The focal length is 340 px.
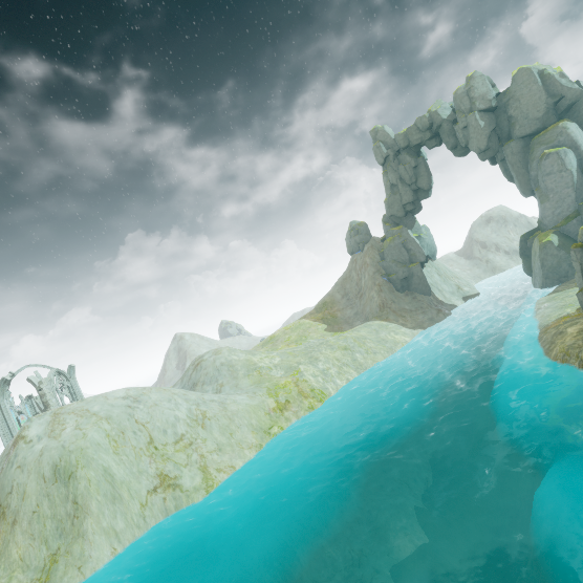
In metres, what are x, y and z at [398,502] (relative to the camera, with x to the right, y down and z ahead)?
(6.88, 13.49, 20.41)

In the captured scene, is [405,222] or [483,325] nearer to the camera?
[483,325]

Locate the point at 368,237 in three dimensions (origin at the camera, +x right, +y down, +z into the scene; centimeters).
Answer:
(1328, -902, 5709)

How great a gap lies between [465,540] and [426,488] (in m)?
4.05

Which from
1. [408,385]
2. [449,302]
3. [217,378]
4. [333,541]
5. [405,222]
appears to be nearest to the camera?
[333,541]

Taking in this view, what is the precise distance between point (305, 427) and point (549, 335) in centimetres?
1917

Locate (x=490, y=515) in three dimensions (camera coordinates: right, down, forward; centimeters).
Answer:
(1290, 1454, 2046)

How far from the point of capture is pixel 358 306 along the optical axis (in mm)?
52407

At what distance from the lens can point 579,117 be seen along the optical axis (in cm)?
3868

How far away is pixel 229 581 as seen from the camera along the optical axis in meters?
16.5

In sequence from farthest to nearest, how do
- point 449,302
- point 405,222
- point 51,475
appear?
point 405,222 > point 449,302 > point 51,475

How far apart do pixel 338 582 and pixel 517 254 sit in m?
70.5

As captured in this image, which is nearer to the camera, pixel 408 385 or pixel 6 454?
pixel 6 454

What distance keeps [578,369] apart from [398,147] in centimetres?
4419

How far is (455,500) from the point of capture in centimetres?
2267

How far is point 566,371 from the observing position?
17.8 meters

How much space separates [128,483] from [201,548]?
19.6ft

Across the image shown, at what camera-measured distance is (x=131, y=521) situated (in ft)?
64.6

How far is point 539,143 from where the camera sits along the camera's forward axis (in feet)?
130

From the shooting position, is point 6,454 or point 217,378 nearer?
point 6,454

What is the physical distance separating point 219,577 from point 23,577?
10634mm

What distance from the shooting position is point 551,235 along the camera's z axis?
1454 inches

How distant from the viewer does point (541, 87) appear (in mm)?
39191
